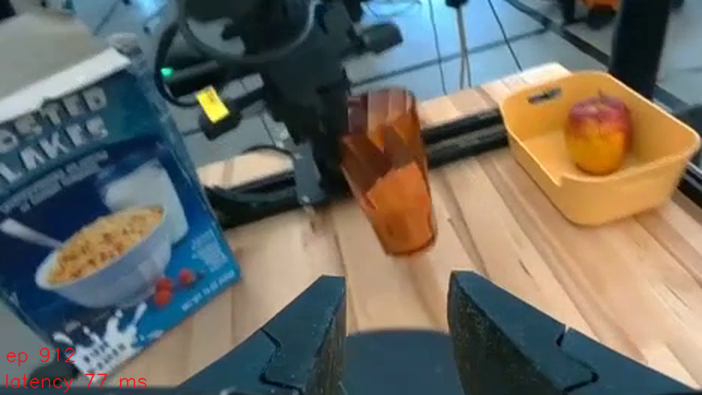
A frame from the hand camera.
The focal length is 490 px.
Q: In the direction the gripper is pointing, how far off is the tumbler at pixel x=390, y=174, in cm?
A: 34.2 cm
